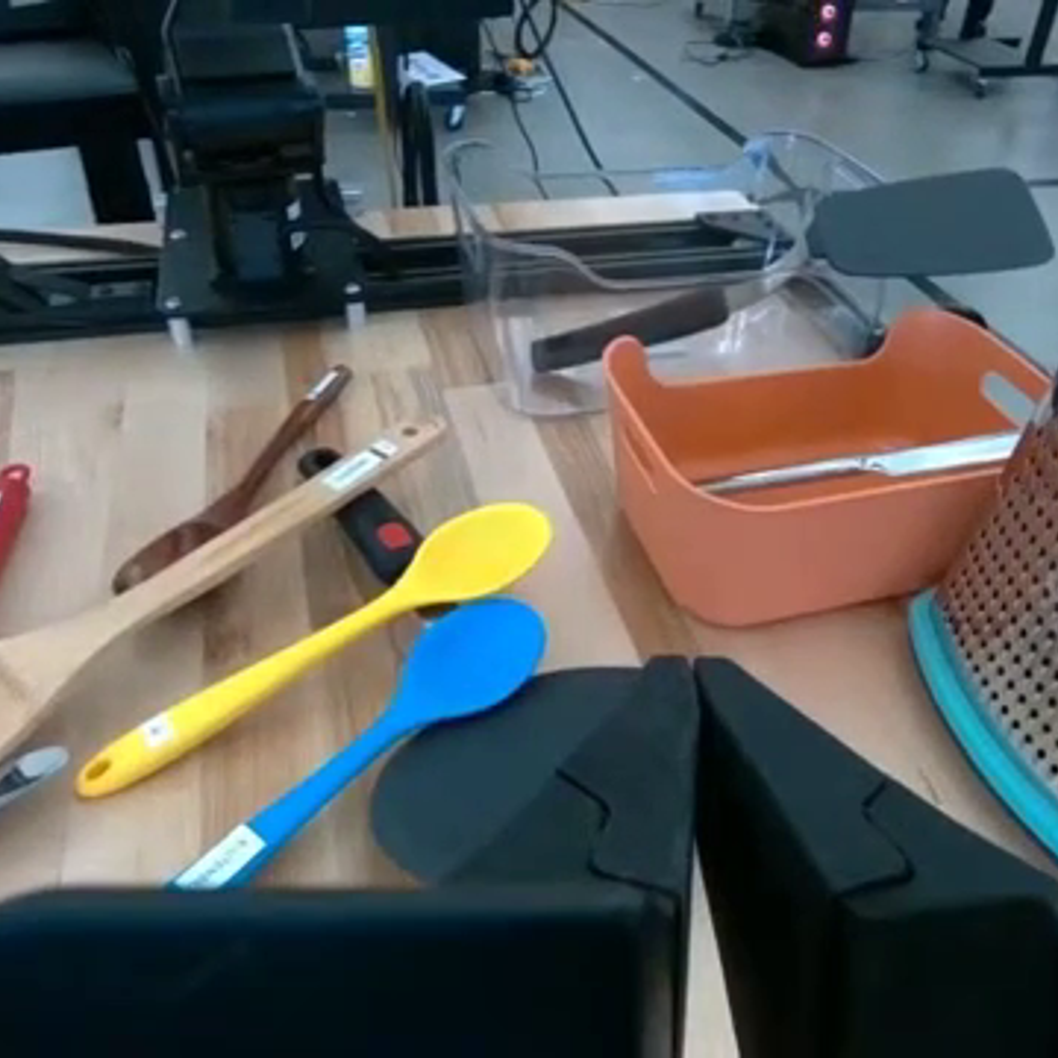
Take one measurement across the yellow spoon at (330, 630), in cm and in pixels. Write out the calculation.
Actual size ≈ 19.3 cm
Opposite edges: (95, 755), (547, 517)
Apparent size = √((547 - 95)² + (755 - 517)²) = 511 px
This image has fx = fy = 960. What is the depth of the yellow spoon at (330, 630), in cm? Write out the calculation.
Distance from the camera = focal length · actual size / apparent size = 960 · 19.3 / 511 = 36.3 cm
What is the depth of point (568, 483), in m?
0.498
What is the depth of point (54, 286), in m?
0.581
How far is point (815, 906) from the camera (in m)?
0.061
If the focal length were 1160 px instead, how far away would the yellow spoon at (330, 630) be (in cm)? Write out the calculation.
Distance from the camera = focal length · actual size / apparent size = 1160 · 19.3 / 511 = 43.8 cm
